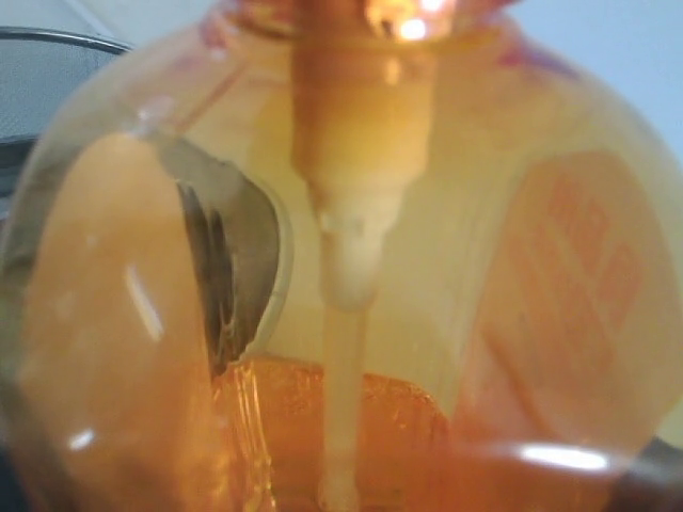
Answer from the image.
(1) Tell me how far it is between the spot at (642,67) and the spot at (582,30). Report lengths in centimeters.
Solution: Approximately 5.3 centimeters.
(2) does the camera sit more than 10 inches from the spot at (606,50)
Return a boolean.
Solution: True
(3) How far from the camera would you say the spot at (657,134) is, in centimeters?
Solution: I'd estimate 39.3 centimeters.
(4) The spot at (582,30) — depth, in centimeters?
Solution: Roughly 40.1 centimeters from the viewpoint.
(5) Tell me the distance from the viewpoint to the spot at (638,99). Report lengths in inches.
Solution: Estimated at 15.5 inches.
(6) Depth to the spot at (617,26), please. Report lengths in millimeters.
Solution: Close to 382 millimeters.
